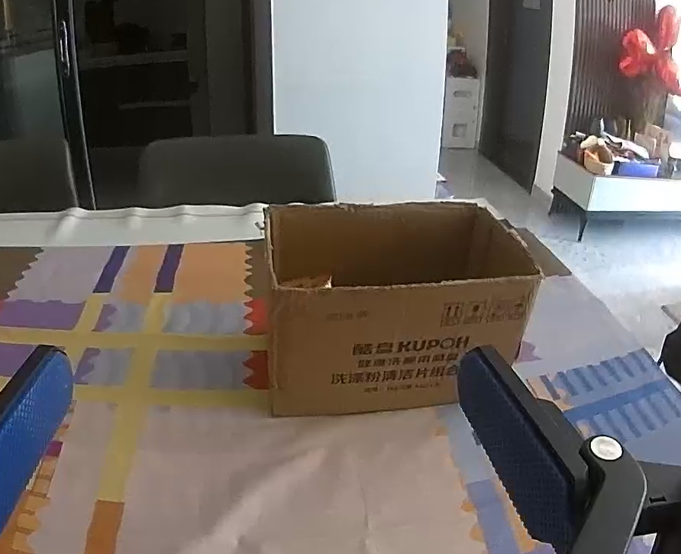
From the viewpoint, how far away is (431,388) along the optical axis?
42.5 centimetres

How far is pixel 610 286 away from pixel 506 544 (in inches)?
80.31

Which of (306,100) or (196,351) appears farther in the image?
(306,100)

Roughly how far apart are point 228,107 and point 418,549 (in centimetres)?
162.2

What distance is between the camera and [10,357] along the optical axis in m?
0.434

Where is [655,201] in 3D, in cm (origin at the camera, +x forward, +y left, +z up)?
(228.8, -187.6, 36.1)

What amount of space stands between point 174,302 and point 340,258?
0.732ft

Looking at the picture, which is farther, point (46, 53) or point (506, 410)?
point (46, 53)

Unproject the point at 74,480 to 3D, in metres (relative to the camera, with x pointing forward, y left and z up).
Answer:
(0.327, 0.215, -0.182)

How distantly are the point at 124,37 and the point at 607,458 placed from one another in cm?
365.2

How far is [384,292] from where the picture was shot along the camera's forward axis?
35.2 cm

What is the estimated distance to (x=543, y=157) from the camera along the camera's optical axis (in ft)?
8.936

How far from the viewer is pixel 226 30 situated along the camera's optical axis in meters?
1.466

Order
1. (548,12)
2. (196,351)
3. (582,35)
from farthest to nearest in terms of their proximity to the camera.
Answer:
(548,12) → (582,35) → (196,351)

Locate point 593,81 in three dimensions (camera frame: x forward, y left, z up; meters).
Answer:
(2.279, -1.523, 1.054)

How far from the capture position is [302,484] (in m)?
0.362

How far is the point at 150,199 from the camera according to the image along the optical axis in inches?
32.06

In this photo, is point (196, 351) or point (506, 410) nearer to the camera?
point (506, 410)

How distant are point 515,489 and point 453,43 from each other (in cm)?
416.7

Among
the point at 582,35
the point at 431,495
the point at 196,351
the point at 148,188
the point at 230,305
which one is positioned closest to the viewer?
the point at 431,495

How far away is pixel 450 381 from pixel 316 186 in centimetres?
54.0

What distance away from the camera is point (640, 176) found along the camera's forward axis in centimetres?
218.9

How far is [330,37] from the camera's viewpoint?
53.45 inches
